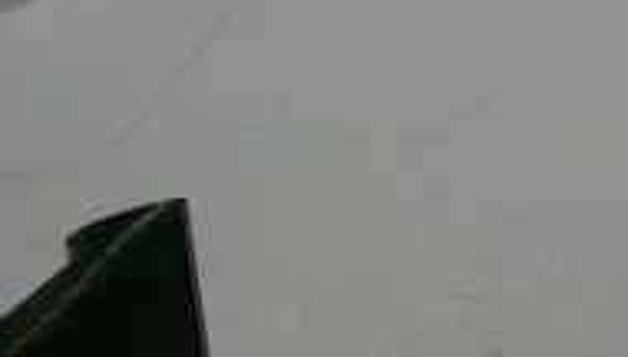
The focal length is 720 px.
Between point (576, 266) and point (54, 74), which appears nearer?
point (576, 266)

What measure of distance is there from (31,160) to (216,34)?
9.4 cm

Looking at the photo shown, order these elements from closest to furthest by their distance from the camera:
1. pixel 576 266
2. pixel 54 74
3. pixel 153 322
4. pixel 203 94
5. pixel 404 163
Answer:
pixel 153 322, pixel 576 266, pixel 404 163, pixel 203 94, pixel 54 74

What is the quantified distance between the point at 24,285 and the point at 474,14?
0.201 m

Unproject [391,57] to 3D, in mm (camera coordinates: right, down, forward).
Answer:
(33, -50, 297)

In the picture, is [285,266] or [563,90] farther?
[563,90]

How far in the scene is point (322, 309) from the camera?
0.687 feet

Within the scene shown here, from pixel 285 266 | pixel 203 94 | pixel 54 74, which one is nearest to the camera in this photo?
pixel 285 266

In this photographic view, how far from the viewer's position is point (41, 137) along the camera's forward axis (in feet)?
0.983

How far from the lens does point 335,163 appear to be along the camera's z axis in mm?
255

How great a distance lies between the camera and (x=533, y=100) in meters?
0.260

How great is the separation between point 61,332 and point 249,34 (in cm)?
27.0

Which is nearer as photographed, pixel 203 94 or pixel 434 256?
pixel 434 256

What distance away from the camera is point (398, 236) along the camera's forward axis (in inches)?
8.82

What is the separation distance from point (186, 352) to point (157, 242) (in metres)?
0.014

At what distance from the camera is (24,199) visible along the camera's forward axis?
27.3 centimetres

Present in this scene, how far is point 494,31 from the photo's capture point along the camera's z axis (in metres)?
0.297

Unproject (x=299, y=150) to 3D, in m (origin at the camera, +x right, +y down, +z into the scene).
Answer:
(-0.004, -0.010, 0.264)

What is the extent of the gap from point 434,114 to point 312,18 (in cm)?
9.2

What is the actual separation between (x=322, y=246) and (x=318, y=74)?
0.094 metres

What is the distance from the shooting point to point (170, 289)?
87 millimetres

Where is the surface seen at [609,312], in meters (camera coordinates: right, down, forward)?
(0.082, 0.037, 0.188)

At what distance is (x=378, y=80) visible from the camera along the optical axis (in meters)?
0.287
